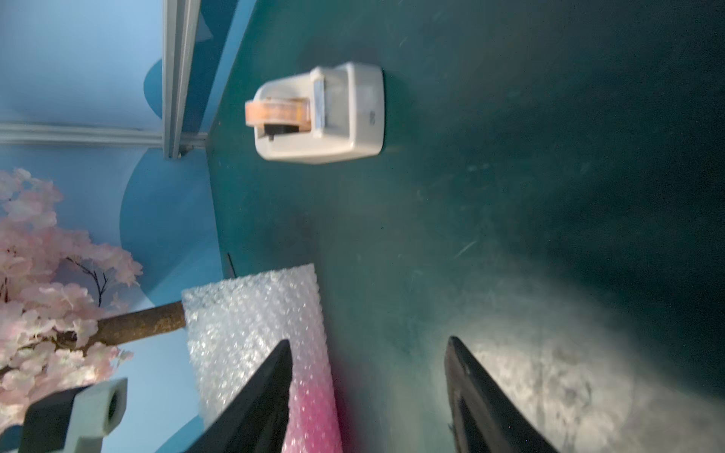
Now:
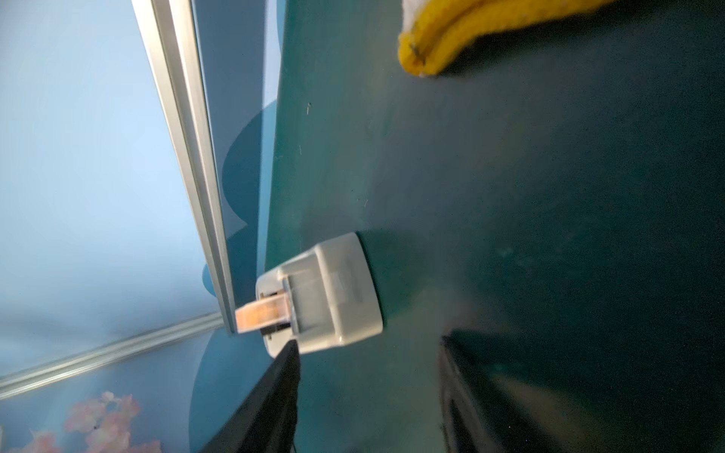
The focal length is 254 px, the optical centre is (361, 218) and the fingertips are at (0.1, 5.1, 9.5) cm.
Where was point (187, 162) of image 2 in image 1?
out of view
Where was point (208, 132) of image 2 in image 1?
out of view
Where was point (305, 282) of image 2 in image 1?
[336, 88]
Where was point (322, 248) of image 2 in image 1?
[353, 67]
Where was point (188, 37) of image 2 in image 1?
out of view
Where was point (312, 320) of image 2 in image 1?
[335, 121]
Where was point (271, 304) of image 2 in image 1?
[281, 107]
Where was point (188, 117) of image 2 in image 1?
out of view
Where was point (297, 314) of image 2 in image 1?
[326, 111]
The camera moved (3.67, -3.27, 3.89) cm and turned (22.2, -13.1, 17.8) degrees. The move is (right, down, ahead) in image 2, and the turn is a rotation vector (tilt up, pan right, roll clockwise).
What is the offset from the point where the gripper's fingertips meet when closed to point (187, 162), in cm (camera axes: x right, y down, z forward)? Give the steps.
Same point in image 1: out of view, so can't triangulate
Depth: about 24.4 cm
Right of the camera: about -16.8 cm
Down from the camera: about -5.0 cm
From the fingertips = (right, down, depth) - fingertips = (-16.8, -5.0, 24.4) - (0.1, 5.1, 9.5) = (-16.9, -10.1, 14.9) cm
If I closed now, would that point be between the fingertips? no
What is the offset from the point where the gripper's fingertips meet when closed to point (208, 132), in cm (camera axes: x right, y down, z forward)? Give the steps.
Same point in image 1: out of view, so can't triangulate
Depth: about 23.1 cm
Right of the camera: about -13.9 cm
Down from the camera: about -7.3 cm
From the fingertips = (right, down, depth) - fingertips = (-13.9, -7.3, 23.1) - (0.1, 5.1, 9.5) = (-14.0, -12.4, 13.6) cm
If I closed now, would that point be between the fingertips? no
